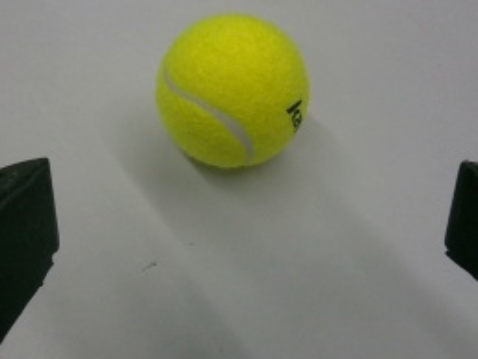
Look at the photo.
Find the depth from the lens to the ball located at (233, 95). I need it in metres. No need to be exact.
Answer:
0.15 metres.
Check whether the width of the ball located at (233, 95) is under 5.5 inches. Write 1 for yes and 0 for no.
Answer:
1
